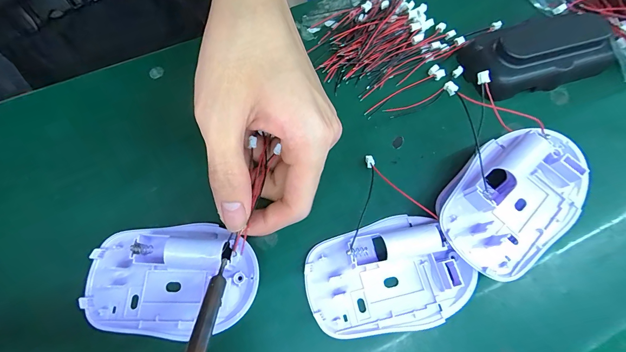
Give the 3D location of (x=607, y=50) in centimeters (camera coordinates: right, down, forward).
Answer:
(21.3, -9.1, 22.1)

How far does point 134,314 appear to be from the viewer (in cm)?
17.2

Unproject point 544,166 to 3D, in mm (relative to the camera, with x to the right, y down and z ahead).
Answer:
(137, -6, 181)

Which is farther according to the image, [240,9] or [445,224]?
[445,224]

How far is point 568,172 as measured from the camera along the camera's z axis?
6.84 inches

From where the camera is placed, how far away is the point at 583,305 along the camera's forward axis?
0.578 feet

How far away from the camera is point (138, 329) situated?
0.17 meters

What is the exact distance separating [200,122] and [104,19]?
0.738 feet

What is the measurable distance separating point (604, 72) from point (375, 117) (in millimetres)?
168

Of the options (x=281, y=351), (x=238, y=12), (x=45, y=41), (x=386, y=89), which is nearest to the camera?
(x=238, y=12)

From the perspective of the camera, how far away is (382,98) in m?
0.23

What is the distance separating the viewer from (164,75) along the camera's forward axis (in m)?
0.23

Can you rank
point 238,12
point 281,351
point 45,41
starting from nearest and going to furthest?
1. point 238,12
2. point 281,351
3. point 45,41

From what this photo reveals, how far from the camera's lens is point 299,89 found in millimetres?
153

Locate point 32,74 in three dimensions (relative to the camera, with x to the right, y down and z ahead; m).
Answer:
(-0.264, -0.096, 0.289)

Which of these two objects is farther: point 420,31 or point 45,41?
point 45,41

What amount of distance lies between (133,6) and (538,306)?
39.6 centimetres

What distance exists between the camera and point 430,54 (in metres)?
0.24

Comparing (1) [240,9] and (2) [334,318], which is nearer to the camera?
(1) [240,9]

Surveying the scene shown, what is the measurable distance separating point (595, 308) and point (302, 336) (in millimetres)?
169

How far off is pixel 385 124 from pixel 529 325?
5.84 inches

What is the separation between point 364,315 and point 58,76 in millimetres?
345

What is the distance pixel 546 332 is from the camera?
0.566ft
